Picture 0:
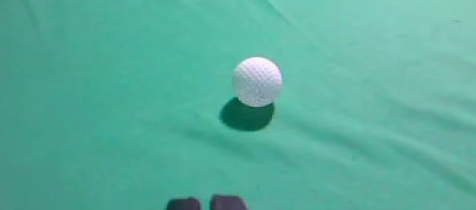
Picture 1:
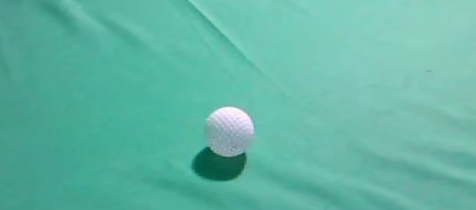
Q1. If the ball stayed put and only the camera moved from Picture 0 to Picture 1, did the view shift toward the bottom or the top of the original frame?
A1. The top

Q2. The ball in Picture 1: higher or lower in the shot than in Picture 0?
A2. Lower

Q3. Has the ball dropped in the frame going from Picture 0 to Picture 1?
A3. Yes

